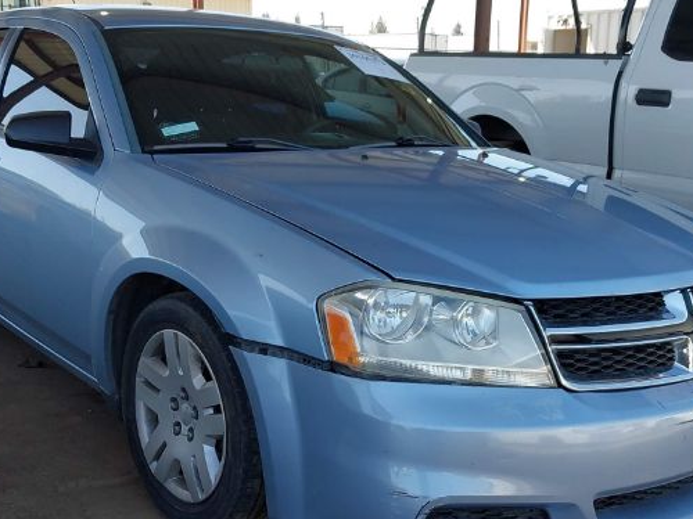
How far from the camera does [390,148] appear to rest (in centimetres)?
363

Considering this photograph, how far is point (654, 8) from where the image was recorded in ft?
18.7

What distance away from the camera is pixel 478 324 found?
2.40m

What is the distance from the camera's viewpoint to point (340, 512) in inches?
94.7

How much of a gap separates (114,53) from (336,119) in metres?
0.84

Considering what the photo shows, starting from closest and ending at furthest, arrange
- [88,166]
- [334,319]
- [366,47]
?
[334,319] → [88,166] → [366,47]

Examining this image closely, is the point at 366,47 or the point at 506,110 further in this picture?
the point at 506,110

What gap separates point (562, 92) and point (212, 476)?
392 cm

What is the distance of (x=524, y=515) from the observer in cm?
244

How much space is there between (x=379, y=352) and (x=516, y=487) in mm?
461

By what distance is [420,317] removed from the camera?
239 centimetres

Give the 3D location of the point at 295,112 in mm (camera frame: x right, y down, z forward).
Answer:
(-186, -538, 3654)

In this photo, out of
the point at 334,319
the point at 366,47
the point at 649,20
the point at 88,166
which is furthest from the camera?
the point at 649,20

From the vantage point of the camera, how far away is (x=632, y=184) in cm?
566

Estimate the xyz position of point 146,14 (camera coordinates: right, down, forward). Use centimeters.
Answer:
(-78, -96, 390)

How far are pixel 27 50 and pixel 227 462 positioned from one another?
2173mm

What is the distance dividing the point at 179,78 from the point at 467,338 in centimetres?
166

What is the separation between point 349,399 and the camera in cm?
233

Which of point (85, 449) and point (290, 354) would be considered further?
point (85, 449)

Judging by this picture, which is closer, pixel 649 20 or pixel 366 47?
pixel 366 47

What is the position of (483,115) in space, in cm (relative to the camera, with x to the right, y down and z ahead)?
(89, -94, 649)

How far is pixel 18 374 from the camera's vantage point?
4427 millimetres

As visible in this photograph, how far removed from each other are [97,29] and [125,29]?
0.34 ft
